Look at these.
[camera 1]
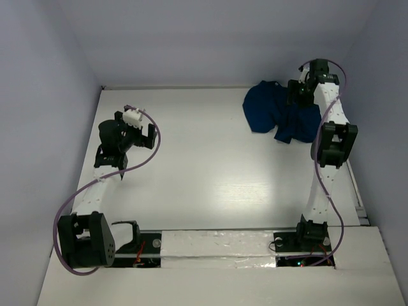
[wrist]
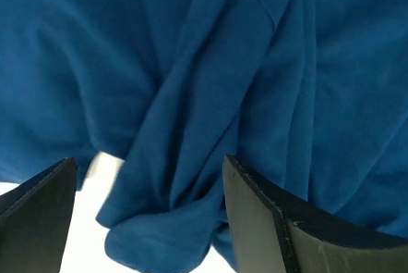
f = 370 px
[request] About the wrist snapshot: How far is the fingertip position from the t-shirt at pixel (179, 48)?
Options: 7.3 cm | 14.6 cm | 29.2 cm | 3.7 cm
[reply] 7.3 cm
